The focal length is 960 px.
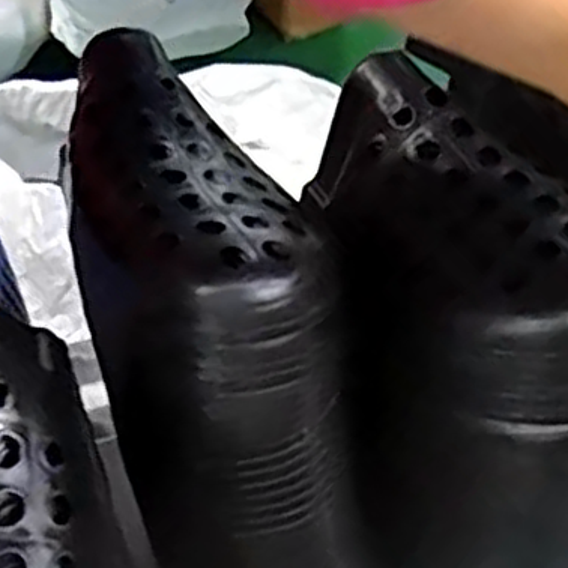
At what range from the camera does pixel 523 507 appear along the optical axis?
1.191ft

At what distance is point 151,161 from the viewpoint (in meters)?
0.34

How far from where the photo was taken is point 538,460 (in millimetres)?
352

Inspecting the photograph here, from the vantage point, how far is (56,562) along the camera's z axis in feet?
0.86

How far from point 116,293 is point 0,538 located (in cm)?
10.2

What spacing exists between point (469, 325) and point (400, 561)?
0.15 meters

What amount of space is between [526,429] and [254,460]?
0.10 meters

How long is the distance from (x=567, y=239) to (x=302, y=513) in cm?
13.4

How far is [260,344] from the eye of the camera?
30.3 centimetres

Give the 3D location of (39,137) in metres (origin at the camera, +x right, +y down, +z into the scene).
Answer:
(-0.325, -0.197, 1.306)

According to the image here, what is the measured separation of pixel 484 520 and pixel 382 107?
0.17m

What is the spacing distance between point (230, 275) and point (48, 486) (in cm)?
8.1

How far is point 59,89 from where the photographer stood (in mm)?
1188

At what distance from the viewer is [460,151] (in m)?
0.38

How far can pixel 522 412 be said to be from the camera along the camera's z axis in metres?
0.34

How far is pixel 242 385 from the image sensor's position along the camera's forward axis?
0.31 meters

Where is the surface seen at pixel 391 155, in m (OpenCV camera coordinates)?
(0.043, -0.051, 0.381)

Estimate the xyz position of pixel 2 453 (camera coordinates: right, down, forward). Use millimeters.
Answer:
(-75, 45, 265)
